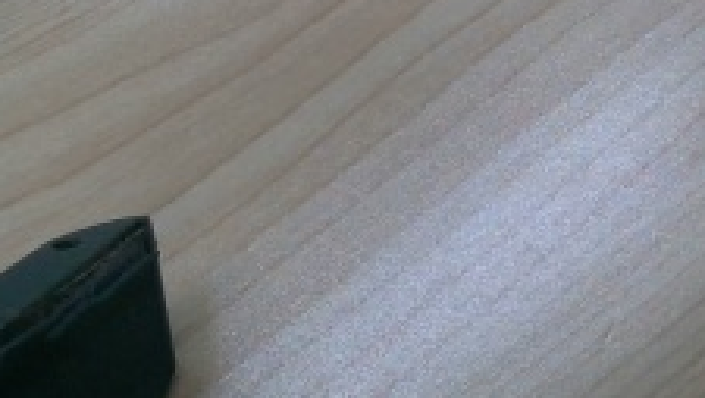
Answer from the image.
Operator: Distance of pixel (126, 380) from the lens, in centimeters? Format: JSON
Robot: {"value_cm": 8.0}
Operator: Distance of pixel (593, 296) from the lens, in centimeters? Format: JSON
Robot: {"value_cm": 9.6}
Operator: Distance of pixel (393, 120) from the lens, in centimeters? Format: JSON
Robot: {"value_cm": 11.4}
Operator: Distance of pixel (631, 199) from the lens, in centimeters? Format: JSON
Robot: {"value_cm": 10.3}
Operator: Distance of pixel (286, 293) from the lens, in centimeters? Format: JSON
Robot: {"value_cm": 10.3}
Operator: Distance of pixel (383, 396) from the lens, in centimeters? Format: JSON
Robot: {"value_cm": 9.4}
